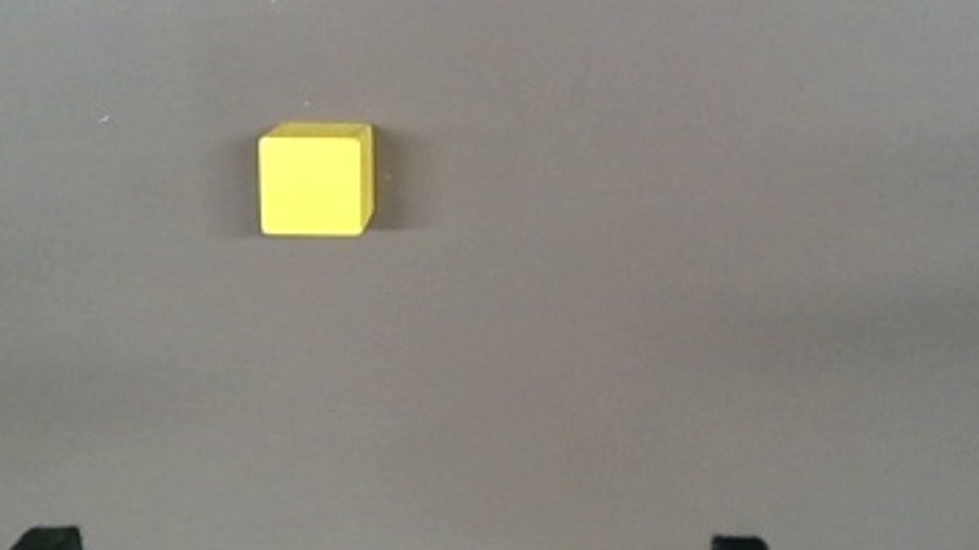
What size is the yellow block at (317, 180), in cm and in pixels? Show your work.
Physical span: about 5.5 cm
Opposite edges: (259, 180), (372, 180)
Span in pixels = 372 - 259 = 113 px
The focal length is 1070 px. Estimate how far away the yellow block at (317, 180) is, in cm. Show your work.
Depth = focal length * physical span / span in pixels = 1070 * 5.5 / 113 = 52.1 cm
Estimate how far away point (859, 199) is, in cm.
55.9
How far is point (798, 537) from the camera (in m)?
0.601
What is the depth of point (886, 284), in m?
0.568
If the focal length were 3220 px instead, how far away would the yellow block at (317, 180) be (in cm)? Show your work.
Depth = focal length * physical span / span in pixels = 3220 * 5.5 / 113 = 156.7 cm
